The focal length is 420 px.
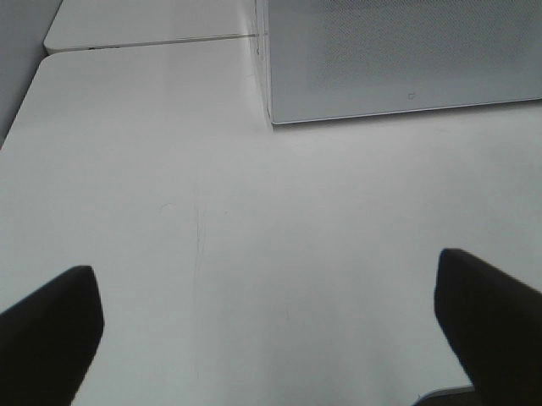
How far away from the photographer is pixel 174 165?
0.504 meters

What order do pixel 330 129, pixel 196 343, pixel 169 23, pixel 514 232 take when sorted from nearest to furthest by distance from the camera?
pixel 196 343
pixel 514 232
pixel 330 129
pixel 169 23

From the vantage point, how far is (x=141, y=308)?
0.383 meters

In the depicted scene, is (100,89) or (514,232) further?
(100,89)

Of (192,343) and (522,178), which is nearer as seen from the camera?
(192,343)

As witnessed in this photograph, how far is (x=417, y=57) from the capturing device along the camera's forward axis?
472 millimetres

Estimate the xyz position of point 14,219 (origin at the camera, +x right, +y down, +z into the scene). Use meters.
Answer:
(-0.277, 0.038, 0.460)

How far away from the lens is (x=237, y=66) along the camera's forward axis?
2.097ft

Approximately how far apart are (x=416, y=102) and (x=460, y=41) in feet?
0.279

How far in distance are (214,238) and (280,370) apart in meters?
0.146

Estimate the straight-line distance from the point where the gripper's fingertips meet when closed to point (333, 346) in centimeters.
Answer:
25.9

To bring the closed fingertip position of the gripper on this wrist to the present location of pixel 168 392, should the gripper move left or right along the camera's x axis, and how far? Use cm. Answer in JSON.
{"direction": "left", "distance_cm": 8.0}

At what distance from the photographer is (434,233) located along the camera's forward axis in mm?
421

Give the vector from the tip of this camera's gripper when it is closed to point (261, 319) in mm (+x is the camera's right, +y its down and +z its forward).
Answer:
(-7, 88, 250)

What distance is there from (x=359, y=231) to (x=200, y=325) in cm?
18.1

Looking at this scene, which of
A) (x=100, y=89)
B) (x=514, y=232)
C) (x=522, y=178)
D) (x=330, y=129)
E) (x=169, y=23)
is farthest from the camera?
(x=169, y=23)

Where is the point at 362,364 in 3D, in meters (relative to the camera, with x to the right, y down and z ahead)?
(0.075, 0.146, 0.342)

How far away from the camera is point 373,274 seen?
395 mm

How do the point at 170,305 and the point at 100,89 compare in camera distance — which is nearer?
the point at 170,305

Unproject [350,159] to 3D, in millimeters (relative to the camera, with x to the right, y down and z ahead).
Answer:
(96, -30, 497)

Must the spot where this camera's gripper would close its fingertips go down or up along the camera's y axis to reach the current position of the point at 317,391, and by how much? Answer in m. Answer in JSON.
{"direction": "down", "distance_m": 0.130}

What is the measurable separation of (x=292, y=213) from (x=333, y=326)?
0.129 m

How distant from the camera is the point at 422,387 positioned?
0.328 meters

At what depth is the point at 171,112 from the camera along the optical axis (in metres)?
0.574

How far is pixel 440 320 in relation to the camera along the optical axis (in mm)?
121

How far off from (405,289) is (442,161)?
0.177 m

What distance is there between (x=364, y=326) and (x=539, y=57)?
0.376 m
